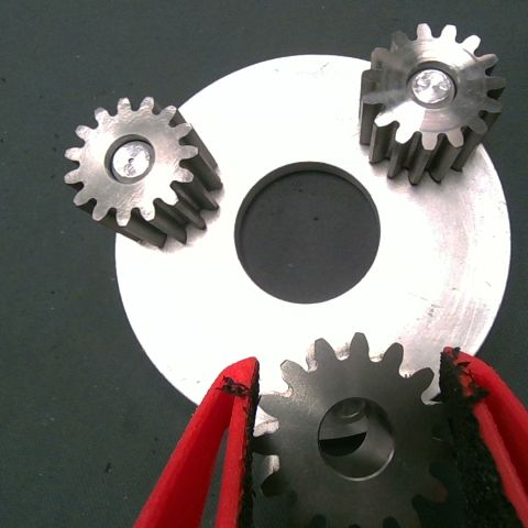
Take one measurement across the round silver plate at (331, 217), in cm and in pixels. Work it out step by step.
Real size ≈ 13.5 cm
Opposite edges: (117, 246), (503, 195)
Size in pixels = √((503 - 117)² + (246 - 195)²) = 389 px
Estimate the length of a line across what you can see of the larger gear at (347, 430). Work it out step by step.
Real size ≈ 3.4 cm
Opposite edges: (275, 430), (432, 430)
Size in pixels = 432 - 275 = 157 px
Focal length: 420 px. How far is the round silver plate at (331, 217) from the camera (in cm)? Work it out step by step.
Distance = focal length · real size / size in pixels = 420 · 13.5 / 389 = 14.6 cm
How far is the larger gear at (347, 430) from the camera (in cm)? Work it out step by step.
Distance = focal length · real size / size in pixels = 420 · 3.4 / 157 = 9.1 cm
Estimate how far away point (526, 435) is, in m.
0.070
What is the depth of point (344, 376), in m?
0.096
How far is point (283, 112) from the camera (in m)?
0.155
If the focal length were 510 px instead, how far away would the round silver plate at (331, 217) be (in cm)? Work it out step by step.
Distance = focal length · real size / size in pixels = 510 · 13.5 / 389 = 17.7 cm
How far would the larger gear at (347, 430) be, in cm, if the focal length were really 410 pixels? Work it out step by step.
Distance = focal length · real size / size in pixels = 410 · 3.4 / 157 = 8.9 cm
